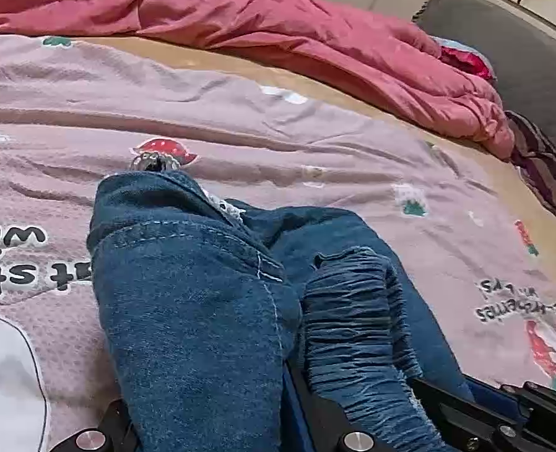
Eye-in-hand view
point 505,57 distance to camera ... 144.3 centimeters
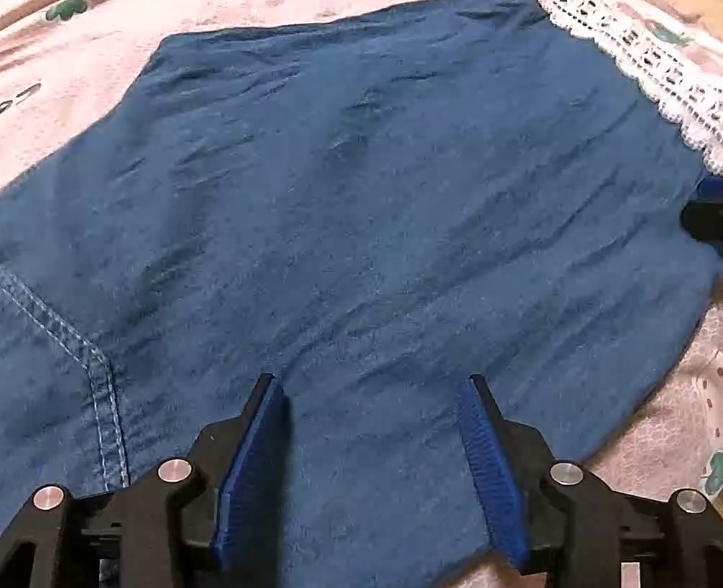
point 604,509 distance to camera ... 6.2 centimeters
